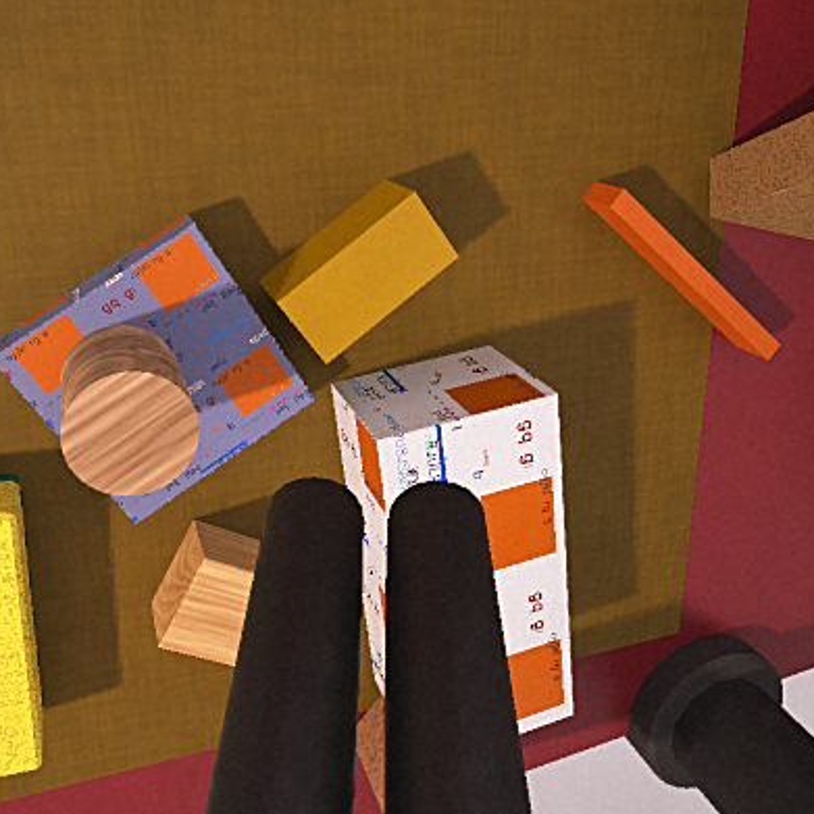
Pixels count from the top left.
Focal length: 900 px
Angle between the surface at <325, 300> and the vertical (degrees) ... 90
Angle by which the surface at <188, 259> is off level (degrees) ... 0
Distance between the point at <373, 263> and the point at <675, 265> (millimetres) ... 143
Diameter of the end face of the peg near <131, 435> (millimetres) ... 43
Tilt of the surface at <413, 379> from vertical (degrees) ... 0
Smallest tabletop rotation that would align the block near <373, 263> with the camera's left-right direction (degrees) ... 35
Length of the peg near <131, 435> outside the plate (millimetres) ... 51
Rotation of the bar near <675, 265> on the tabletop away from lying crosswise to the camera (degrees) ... 41
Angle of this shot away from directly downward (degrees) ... 30
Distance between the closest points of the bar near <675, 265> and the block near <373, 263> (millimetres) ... 74
